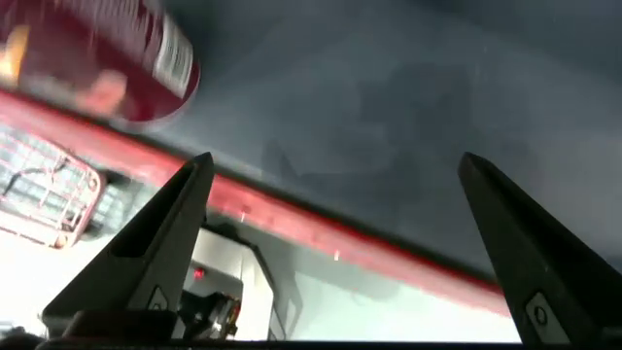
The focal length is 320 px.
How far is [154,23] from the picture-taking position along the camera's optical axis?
138 mm

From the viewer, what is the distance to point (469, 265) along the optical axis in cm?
18.4

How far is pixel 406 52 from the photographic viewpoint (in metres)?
0.192

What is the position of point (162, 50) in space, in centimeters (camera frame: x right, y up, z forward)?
(-7.0, 6.0, 14.7)

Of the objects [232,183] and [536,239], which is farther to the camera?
[232,183]

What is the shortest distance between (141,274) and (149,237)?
1.4 cm

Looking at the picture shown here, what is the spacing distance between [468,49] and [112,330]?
217 millimetres

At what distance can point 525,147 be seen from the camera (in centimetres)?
19.0

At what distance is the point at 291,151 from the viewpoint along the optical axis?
0.607ft

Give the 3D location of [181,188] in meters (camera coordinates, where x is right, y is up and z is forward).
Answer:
(-0.043, -0.003, 0.103)

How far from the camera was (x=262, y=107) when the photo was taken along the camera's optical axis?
0.187m

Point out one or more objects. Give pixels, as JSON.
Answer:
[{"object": "wire grid", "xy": [44, 194]}]

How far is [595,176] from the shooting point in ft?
0.623

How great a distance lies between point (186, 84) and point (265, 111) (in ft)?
0.149

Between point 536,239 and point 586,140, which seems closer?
point 536,239

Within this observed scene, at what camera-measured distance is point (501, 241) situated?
9.7cm

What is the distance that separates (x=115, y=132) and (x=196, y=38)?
0.073 meters
